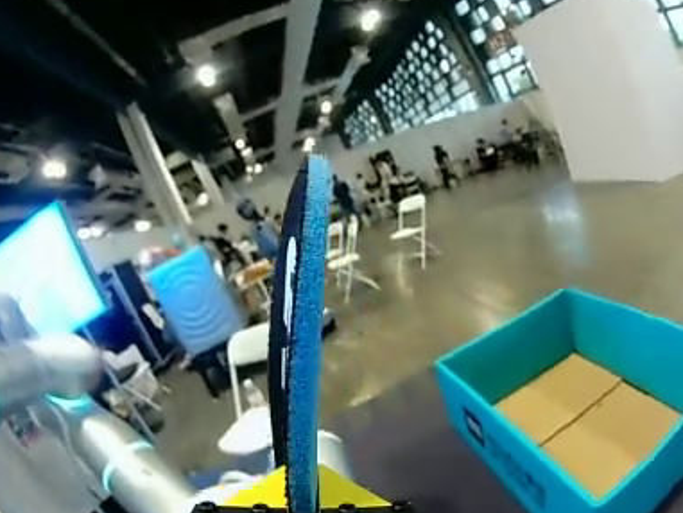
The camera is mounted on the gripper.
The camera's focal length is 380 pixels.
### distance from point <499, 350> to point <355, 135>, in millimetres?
7655

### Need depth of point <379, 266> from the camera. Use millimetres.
5090

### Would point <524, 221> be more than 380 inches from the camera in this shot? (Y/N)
N.

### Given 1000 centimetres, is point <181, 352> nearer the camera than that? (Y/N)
Y.

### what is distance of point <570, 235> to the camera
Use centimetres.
338.0

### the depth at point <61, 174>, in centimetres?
534.8

